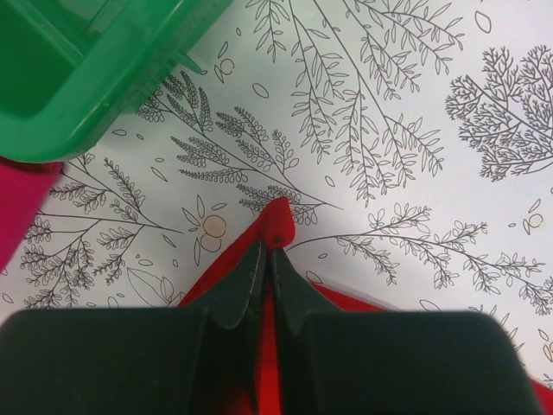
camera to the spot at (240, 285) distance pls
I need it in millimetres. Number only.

95

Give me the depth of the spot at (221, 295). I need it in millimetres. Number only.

88

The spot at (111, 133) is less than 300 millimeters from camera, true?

yes

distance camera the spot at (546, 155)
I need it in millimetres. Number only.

138

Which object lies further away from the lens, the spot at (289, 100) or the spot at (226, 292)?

spot at (289, 100)

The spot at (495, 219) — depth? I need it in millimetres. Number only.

145

